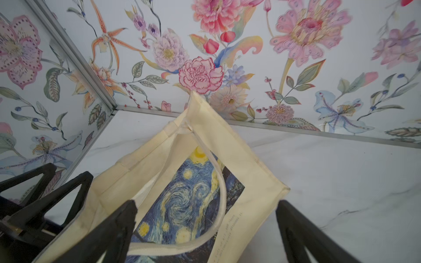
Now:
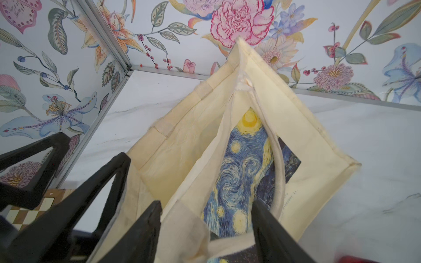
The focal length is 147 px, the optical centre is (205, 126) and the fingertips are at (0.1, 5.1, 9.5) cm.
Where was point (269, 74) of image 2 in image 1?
[216, 117]
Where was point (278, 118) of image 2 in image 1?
[224, 151]
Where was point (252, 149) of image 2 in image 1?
[202, 176]
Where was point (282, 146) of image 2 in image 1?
[228, 174]
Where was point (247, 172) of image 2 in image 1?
[198, 195]
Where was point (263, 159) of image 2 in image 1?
[211, 185]
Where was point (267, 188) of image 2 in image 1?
[215, 210]
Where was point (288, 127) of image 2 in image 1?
[232, 158]
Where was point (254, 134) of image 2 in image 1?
[204, 164]
